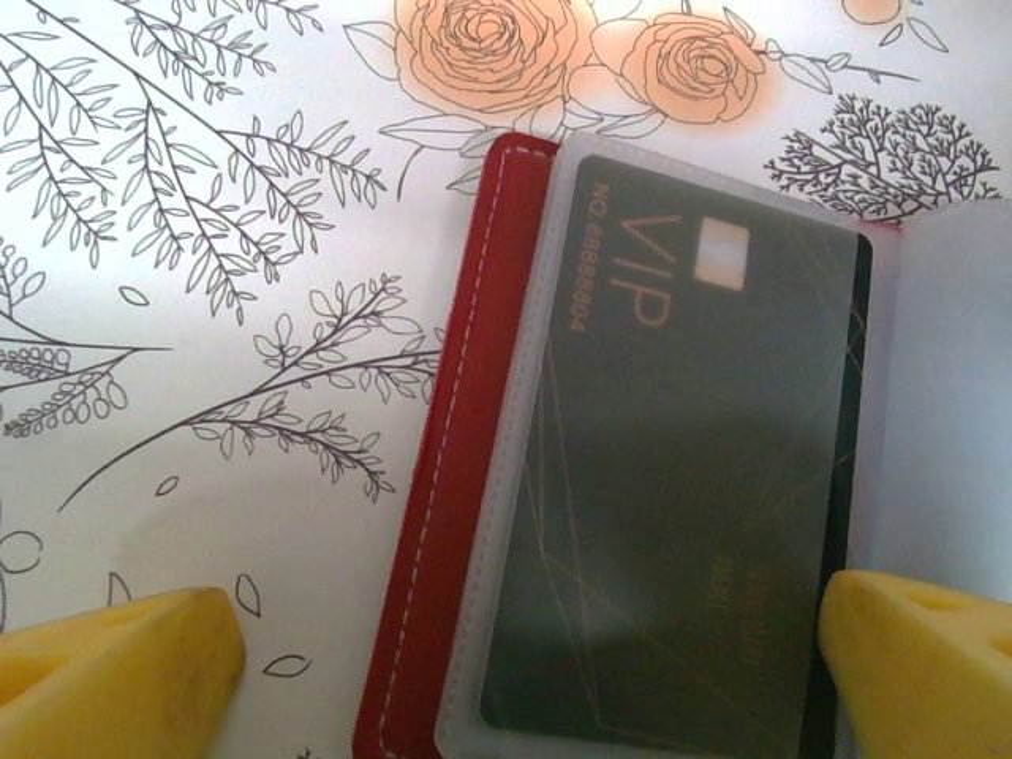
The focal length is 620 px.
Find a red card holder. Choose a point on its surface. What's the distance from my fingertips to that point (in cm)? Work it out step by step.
Where the fingertips would meet: at (523, 606), depth ≈ 9.4 cm
Red card holder: at (399, 710), depth ≈ 8.9 cm
Forward = object depth - fingertip depth = 8.9 - 9.4 = -0.5 cm
Right of the fingertips ≈ -1.8 cm
Down from the fingertips ≈ 1.4 cm
Distance = sqrt(forward^2 + right^2 + down^2) = sqrt((-0.5)^2 + (-1.8)^2 + 1.4^2) = 2.3 cm
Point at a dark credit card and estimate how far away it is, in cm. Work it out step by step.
Location: (680, 525)
Opposite edges: (529, 439), (849, 488)
Apparent span = sqrt((849 - 529)^2 + (488 - 439)^2) = 324 px
Real span ≈ 5.0 cm
Depth = focal length * real span / apparent span = 620 * 5.0 / 324 = 9.6 cm
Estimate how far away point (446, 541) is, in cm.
9.4
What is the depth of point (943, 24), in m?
0.128
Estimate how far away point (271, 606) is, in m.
0.095
